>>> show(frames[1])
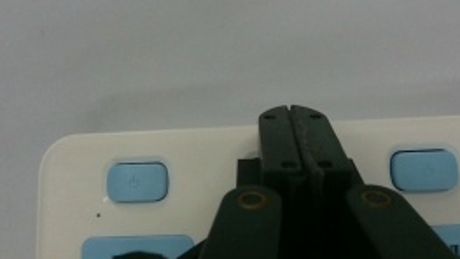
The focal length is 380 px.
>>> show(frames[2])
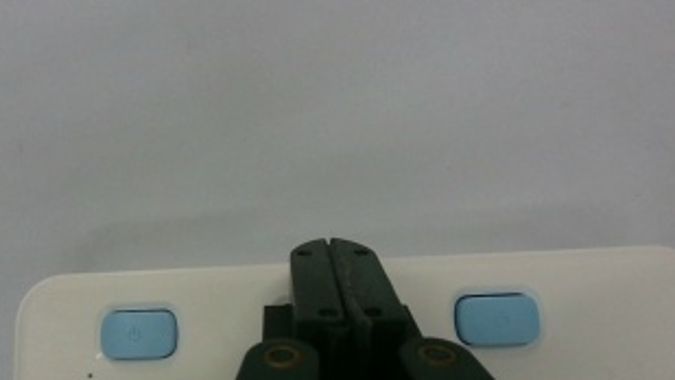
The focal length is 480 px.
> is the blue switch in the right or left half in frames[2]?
right
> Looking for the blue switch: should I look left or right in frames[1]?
right
